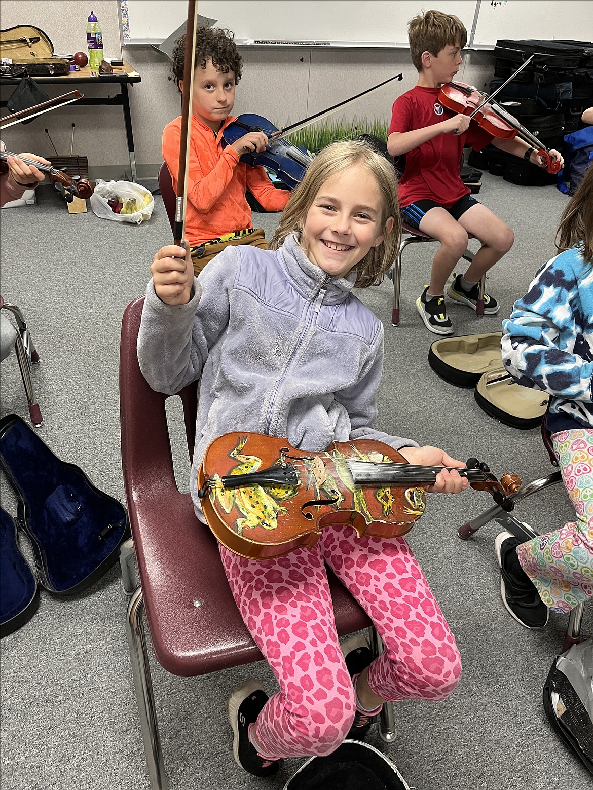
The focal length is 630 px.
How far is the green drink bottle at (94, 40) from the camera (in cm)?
340.2
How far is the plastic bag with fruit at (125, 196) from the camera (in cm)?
346.1
